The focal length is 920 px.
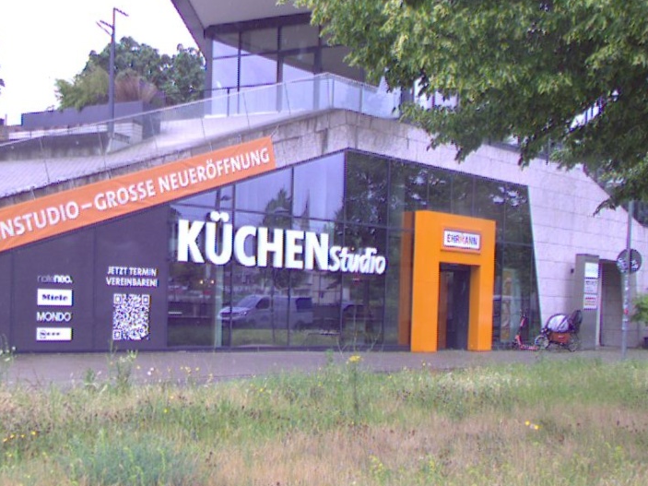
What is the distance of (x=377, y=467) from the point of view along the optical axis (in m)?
7.21

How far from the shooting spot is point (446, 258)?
28425 mm

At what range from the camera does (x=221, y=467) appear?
6787 mm

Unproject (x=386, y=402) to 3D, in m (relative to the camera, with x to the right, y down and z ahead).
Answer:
(0.72, 1.82, 11.01)

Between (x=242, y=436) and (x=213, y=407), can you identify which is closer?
(x=242, y=436)

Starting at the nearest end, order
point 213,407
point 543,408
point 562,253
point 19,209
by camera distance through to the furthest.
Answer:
point 213,407 → point 543,408 → point 19,209 → point 562,253

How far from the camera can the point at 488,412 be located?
1044 cm

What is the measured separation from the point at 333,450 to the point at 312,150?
17.1 metres

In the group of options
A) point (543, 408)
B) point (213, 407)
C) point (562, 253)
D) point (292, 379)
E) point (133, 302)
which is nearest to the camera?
point (213, 407)

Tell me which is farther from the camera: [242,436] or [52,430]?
[242,436]

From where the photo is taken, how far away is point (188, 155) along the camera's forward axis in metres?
21.3

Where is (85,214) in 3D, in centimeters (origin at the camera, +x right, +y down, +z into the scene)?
(-512, -61, 1921)

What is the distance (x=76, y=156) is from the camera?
2201 centimetres

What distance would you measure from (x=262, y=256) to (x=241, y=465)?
52.7ft

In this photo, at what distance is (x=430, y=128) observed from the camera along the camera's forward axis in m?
11.0

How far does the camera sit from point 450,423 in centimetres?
982

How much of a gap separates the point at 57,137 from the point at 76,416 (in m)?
15.8

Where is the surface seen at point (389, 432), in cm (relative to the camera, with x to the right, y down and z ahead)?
(61, 174, 889)

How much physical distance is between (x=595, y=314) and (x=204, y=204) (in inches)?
743

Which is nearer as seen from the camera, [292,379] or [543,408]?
[543,408]

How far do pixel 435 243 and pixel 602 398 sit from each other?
50.9 feet

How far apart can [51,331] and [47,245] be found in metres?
1.75

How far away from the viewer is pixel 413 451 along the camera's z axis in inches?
316
